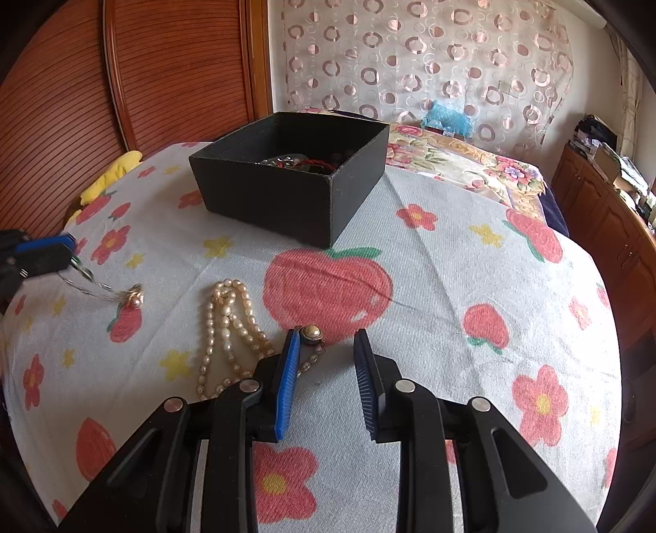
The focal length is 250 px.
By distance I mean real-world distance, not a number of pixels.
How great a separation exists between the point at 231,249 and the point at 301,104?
7.300ft

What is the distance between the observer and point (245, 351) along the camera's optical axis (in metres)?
0.124

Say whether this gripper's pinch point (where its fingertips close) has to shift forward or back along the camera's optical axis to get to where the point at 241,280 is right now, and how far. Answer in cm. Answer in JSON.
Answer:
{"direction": "forward", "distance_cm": 2.8}

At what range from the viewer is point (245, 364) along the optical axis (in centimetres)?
11.9

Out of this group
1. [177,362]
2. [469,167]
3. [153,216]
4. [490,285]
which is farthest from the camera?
[469,167]

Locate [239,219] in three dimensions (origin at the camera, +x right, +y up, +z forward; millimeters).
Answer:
(-70, 46, 192)

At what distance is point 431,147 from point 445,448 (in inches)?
47.34

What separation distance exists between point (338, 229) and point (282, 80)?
2294 mm

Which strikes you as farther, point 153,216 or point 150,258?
point 153,216

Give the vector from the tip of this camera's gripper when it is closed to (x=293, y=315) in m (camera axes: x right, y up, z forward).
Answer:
(-0.020, 0.015, 0.011)

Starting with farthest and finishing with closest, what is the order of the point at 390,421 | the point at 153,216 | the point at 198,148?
1. the point at 198,148
2. the point at 153,216
3. the point at 390,421

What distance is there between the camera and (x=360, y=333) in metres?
0.116

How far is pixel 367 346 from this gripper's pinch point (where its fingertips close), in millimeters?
30

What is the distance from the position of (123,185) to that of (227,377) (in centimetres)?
36.4

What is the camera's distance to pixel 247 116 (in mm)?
1093

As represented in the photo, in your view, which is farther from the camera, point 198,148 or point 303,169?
point 198,148

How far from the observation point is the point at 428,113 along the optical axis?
1510 millimetres

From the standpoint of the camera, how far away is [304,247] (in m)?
0.175

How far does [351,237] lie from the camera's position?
0.181 m

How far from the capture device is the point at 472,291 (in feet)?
0.487

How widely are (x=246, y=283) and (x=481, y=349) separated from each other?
149 millimetres

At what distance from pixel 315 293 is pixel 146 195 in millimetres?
259

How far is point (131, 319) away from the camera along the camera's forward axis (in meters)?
0.135

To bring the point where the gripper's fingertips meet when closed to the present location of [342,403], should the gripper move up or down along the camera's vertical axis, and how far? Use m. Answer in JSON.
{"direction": "down", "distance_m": 0.024}

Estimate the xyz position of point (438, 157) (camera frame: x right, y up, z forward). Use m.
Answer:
(0.475, 0.505, 0.912)

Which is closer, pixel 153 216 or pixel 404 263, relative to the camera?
pixel 404 263

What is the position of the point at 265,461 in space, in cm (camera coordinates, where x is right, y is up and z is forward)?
(-2.8, -8.4, 9.0)
